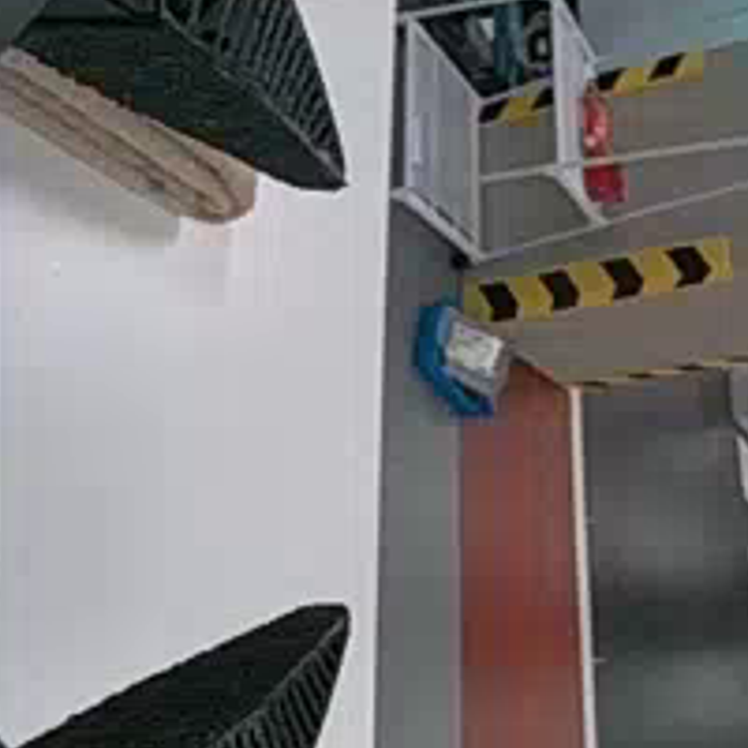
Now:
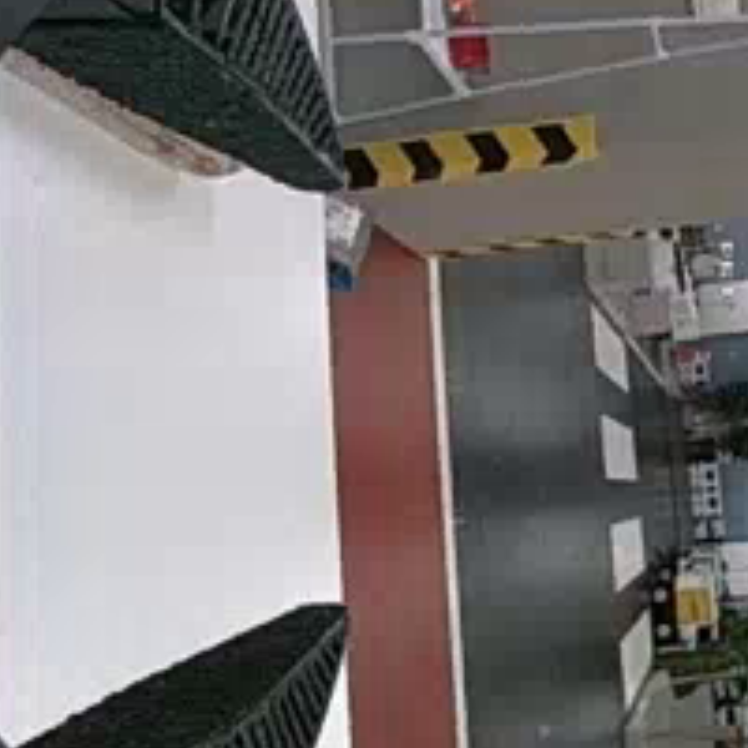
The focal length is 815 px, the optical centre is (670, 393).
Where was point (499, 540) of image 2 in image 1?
[642, 682]
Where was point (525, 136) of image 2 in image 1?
[659, 260]
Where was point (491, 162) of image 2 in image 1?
[626, 287]
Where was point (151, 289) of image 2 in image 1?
[127, 350]
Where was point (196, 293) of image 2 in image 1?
[195, 361]
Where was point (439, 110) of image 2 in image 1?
[577, 241]
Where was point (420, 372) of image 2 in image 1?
[560, 502]
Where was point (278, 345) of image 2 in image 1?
[308, 432]
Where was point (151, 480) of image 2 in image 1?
[90, 586]
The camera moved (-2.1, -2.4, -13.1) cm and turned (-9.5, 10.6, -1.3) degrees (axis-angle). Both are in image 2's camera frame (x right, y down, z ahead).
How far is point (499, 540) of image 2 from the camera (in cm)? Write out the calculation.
Same point in image 1: (642, 682)
Lens distortion: small
With the camera's turn undone = (642, 682) rotated by (9.5, -10.6, 1.3) degrees = (488, 539)
Disparity in x = 488 - 499 = -11 px
Pixels from centre = 488 - 670 = -182 px
Depth = (focal length · move right - pixels from centre · move ahead) / disparity = (815 · (-2.1) - (-182) · (-13.1)) / (-11) = (-1711.5 - 2384.2) / (-11) = -4095.7 / (-11) = 372.3 cm
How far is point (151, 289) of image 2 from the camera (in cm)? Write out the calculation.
Same point in image 1: (127, 350)
Lens distortion: small
With the camera's turn undone = (127, 350) rotated by (9.5, -10.6, 1.3) degrees = (-142, 176)
Disparity in x = -142 - 151 = -293 px
Pixels from centre = -142 - 670 = -812 px
Depth = (focal length · move right - pixels from centre · move ahead) / disparity = (815 · (-2.1) - (-812) · (-13.1)) / (-293) = (-1711.5 - 10637.2) / (-293) = -12348.7 / (-293) = 42.1 cm
